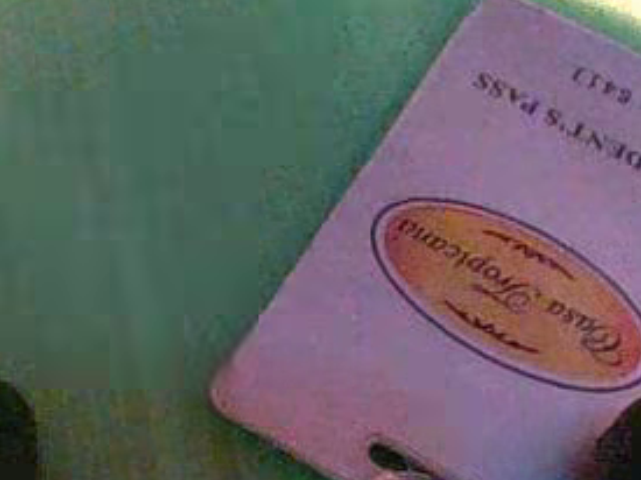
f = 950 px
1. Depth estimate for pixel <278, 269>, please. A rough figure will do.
12 cm
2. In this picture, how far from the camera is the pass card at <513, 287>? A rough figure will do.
12 cm
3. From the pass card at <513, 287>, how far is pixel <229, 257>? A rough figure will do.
4 cm
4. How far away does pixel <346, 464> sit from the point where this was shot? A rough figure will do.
10 cm
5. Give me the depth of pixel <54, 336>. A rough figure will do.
11 cm
